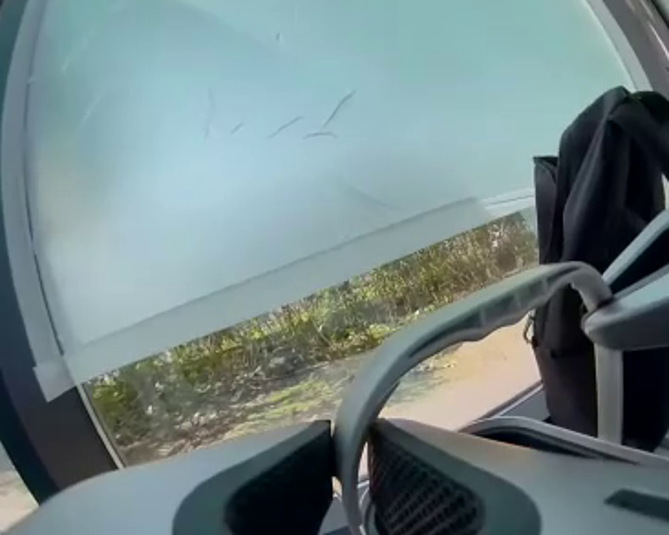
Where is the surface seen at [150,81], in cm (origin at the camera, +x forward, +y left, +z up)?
(33.3, 27.7, 28.6)

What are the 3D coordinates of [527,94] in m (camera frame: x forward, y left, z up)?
(0.430, -0.376, 0.350)

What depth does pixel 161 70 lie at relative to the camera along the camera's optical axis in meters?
0.336

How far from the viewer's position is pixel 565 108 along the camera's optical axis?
1.477ft

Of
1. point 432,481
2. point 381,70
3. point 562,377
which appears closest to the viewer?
point 432,481

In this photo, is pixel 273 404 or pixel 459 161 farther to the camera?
pixel 273 404

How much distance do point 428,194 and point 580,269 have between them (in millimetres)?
285

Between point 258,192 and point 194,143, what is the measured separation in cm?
11.7

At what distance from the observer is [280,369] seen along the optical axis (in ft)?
4.348

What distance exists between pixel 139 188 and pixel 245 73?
8.78 inches

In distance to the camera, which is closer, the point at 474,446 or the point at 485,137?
the point at 474,446

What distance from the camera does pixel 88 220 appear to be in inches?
12.42

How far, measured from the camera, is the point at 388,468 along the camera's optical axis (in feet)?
0.261

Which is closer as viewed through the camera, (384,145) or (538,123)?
(384,145)

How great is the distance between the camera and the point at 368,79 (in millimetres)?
379

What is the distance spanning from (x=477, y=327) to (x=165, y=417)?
58.61 inches

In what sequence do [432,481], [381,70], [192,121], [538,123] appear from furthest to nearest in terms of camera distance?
[538,123] → [381,70] → [192,121] → [432,481]

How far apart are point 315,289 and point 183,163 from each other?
24.7cm

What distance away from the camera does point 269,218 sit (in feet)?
1.150

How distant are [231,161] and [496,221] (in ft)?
1.340

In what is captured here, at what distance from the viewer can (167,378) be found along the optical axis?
111.9 cm

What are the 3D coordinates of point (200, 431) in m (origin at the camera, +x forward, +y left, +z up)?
(1.065, 0.618, -0.742)

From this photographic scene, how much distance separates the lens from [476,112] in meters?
0.406
